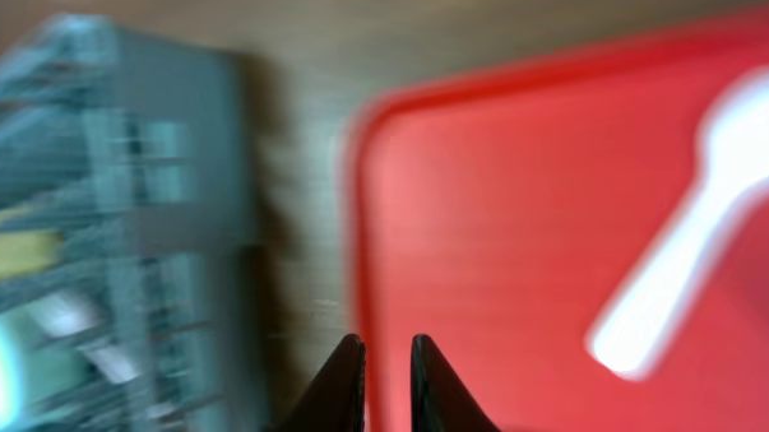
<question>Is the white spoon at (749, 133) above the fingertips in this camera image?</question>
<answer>yes</answer>
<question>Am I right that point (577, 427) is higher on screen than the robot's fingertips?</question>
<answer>no</answer>
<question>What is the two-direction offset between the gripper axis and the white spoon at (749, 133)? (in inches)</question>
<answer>right 6.7, up 0.8</answer>
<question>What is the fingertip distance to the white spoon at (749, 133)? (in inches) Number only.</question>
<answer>8.2</answer>
